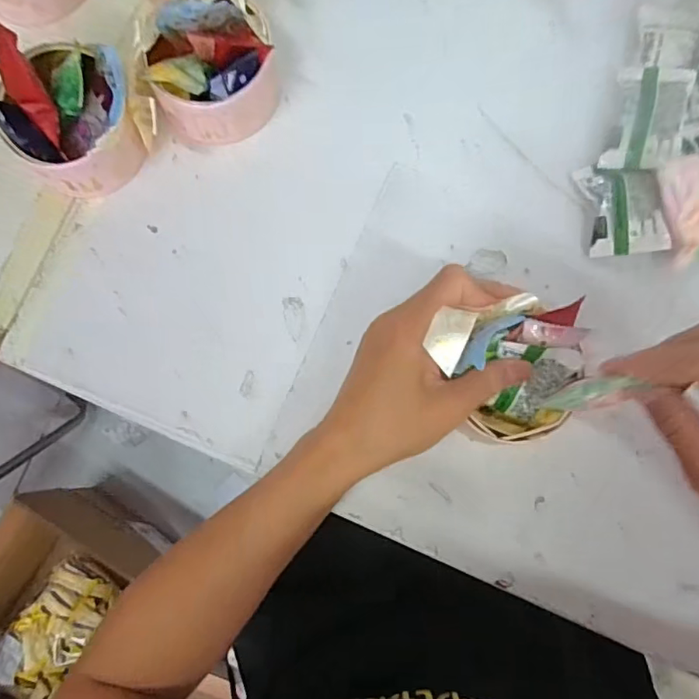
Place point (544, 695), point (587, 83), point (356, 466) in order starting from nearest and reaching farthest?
1. point (356, 466)
2. point (587, 83)
3. point (544, 695)

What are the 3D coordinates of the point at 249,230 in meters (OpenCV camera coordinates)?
(-0.069, -0.079, 0.384)

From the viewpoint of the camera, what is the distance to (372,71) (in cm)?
41.0

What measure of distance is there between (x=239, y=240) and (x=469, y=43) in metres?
0.215

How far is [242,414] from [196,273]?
0.101 m

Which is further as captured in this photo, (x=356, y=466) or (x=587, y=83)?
(x=587, y=83)

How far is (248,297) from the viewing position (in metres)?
0.375

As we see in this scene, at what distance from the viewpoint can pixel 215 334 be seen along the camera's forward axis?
0.371 m

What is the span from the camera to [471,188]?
1.280ft

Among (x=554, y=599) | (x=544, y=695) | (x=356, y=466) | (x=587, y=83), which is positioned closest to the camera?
(x=356, y=466)

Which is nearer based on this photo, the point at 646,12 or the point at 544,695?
the point at 646,12

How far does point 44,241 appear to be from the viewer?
383mm

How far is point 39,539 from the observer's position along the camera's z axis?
1082mm

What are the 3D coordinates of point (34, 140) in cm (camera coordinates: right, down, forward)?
(-19.7, -12.8, 35.6)

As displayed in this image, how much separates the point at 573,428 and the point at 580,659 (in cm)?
29.9

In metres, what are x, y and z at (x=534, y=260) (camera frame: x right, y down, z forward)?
(0.123, -0.057, 0.377)

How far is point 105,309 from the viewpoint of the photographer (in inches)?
14.66

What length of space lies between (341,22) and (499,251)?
202 millimetres

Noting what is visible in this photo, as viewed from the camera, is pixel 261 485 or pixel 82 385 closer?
pixel 261 485

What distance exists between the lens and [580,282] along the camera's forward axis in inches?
14.66

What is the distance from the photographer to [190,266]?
14.94 inches

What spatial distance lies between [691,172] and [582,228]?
6.6 cm

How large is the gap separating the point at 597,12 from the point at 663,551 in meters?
0.365
